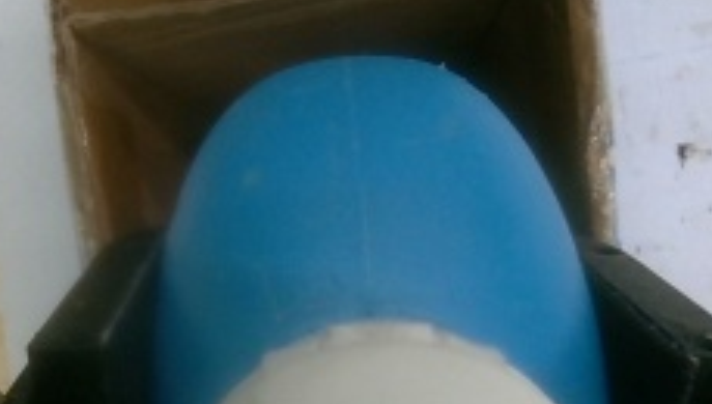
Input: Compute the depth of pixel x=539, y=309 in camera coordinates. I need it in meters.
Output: Roughly 0.08 m
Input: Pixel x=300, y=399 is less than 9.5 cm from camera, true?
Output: Yes
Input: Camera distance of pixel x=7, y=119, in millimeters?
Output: Roughly 299 mm
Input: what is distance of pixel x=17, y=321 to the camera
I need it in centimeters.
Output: Roughly 29 cm
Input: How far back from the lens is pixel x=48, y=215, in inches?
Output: Roughly 12 in
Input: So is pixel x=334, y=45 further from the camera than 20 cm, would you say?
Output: No
